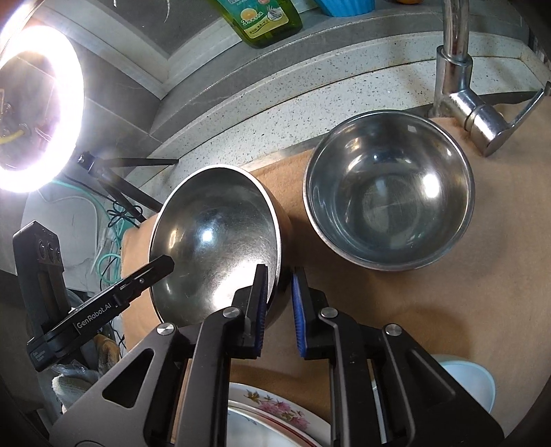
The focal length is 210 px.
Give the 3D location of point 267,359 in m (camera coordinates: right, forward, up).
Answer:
(-0.008, 0.163, -0.129)

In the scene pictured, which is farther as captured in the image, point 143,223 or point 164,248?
point 143,223

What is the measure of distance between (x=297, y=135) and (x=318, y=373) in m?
0.270

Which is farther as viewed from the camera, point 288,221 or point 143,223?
point 143,223

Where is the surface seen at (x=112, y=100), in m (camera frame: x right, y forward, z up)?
(-0.298, 0.253, 0.211)

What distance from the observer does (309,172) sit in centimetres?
13.8

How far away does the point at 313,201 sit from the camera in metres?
0.131

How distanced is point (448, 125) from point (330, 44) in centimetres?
18.5

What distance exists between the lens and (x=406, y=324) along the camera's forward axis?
12.1cm

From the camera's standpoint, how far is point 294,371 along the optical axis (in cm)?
14.9

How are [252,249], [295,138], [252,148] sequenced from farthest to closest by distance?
[252,148]
[295,138]
[252,249]

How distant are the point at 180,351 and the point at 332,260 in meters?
0.131

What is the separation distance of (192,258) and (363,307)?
0.158 m

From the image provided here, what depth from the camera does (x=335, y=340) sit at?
63mm

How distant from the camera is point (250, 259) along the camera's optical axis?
172mm

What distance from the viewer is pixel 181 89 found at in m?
0.322

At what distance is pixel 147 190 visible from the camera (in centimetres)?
43.6

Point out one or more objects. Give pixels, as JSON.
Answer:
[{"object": "ring light", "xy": [38, 113]}, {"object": "white bowl", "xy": [472, 382]}, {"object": "flowered plate", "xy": [270, 409]}, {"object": "tap", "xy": [458, 83]}]
